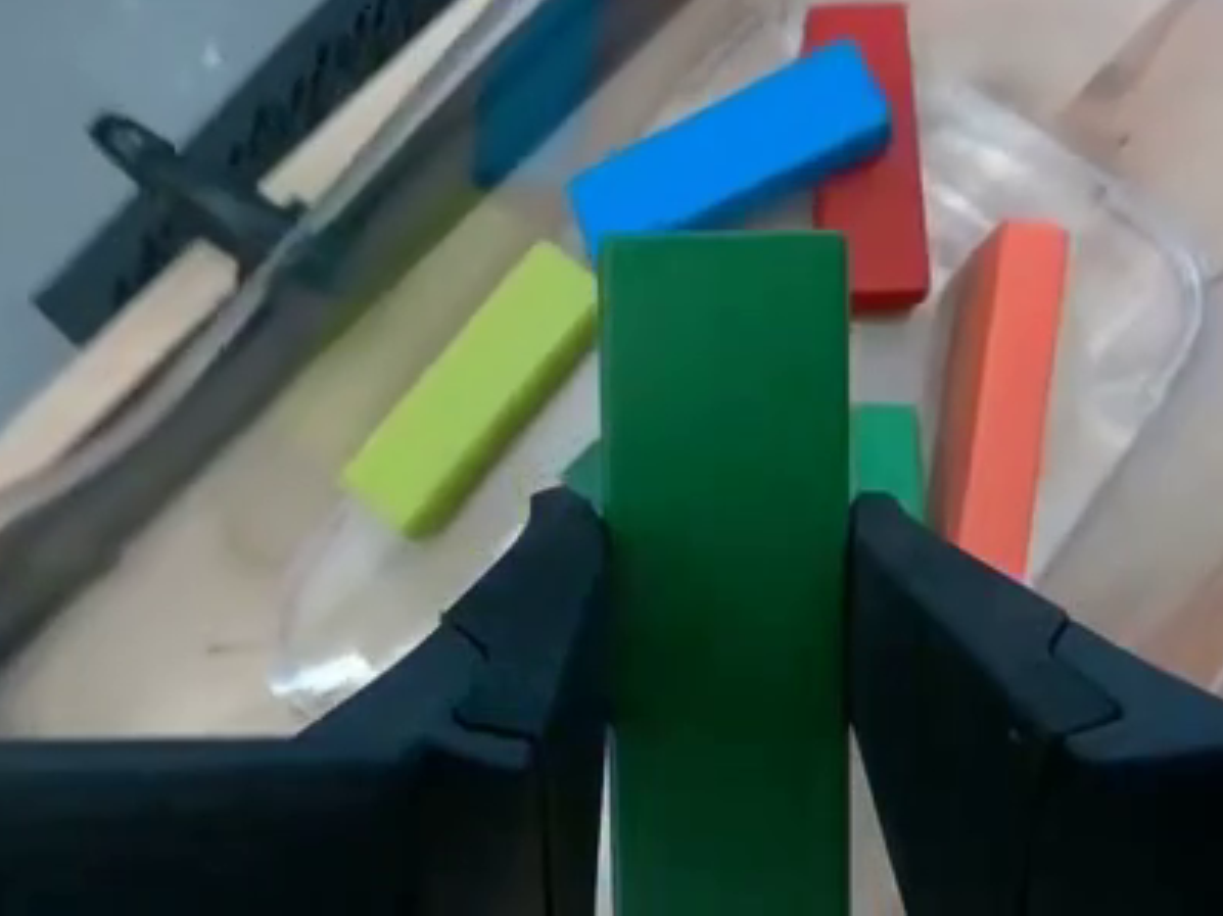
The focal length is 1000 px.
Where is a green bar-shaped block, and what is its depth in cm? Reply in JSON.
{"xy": [482, 390], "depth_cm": 23.4}
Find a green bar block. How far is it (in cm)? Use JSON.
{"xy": [721, 301], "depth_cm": 9.8}
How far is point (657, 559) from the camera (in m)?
0.096
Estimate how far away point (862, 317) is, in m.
0.247
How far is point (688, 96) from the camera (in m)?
0.264
